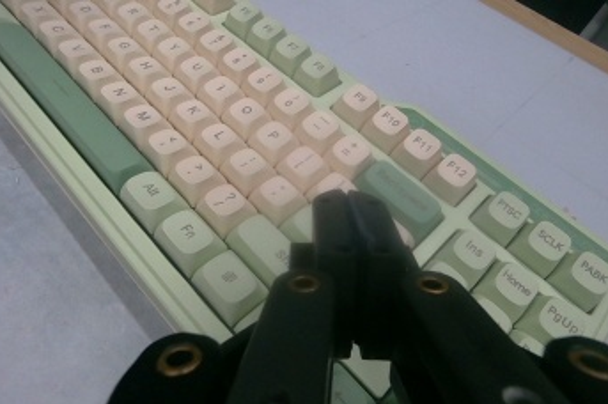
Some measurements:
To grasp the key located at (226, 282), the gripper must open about 2 centimetres.
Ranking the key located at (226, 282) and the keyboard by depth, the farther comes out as the keyboard.
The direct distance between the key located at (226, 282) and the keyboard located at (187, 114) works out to 8 centimetres.
